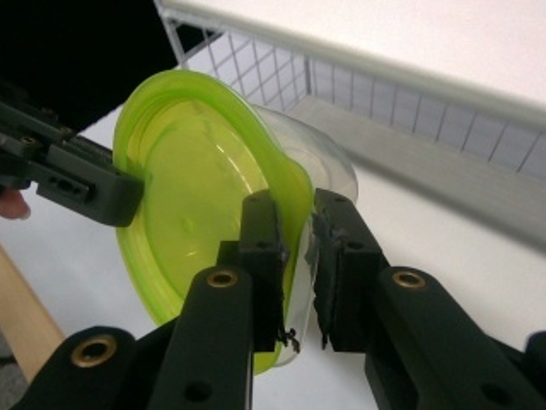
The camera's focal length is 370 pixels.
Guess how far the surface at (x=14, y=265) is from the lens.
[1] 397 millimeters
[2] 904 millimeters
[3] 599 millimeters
1
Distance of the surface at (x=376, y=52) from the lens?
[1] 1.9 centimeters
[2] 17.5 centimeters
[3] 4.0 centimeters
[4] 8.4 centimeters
2
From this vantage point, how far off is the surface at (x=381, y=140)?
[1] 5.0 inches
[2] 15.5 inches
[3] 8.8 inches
2
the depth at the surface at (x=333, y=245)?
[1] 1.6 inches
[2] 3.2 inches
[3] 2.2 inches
2
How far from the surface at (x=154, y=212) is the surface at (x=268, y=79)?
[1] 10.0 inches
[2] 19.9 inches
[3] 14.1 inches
3
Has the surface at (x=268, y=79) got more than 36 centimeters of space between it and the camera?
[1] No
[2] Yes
2
